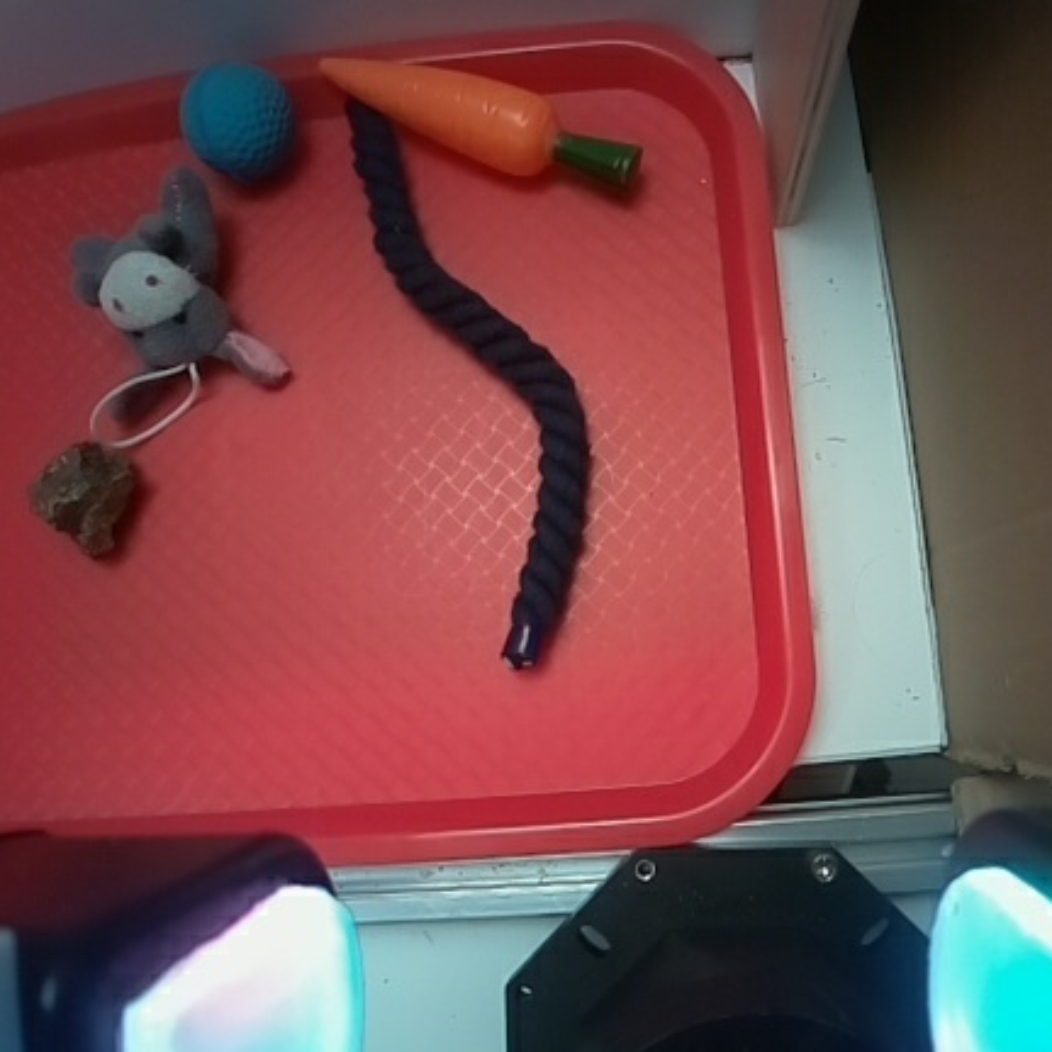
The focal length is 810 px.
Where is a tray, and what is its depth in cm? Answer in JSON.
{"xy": [276, 663], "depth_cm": 29.8}
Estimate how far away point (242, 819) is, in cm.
29.1
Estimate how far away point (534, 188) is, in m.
0.312
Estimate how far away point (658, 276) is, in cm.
30.9
